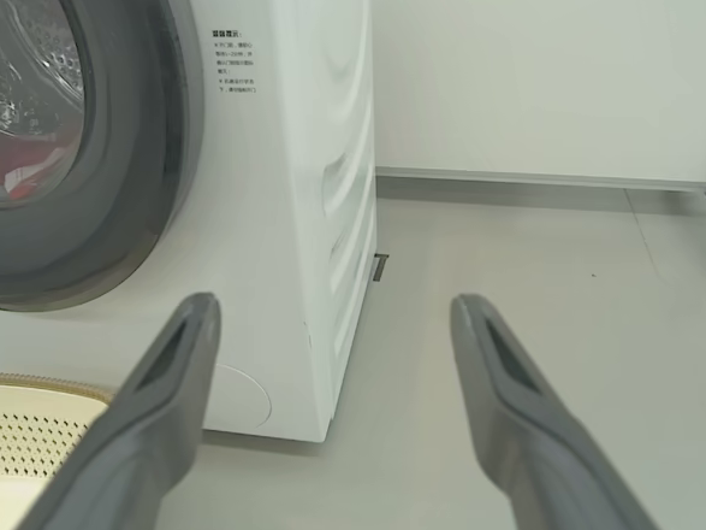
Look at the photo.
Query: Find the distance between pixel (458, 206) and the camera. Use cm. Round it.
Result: Around 103 cm.
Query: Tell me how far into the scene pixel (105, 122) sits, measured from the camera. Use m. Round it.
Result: Around 0.41 m.
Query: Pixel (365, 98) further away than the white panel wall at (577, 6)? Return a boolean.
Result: false
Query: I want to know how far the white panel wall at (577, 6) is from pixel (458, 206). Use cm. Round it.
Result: It's about 35 cm.
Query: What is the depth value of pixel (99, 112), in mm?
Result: Around 404 mm.
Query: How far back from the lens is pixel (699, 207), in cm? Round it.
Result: 100 cm, roughly.
